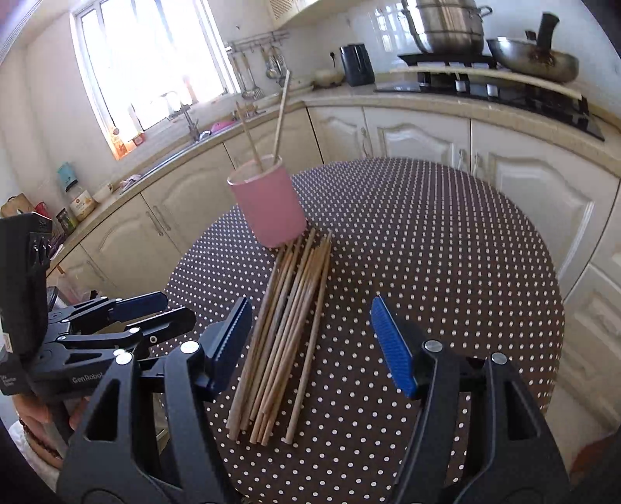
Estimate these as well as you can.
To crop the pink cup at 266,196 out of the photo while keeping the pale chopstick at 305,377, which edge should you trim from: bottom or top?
top
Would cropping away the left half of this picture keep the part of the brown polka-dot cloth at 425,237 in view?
yes
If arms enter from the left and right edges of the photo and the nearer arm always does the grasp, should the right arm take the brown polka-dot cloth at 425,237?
yes
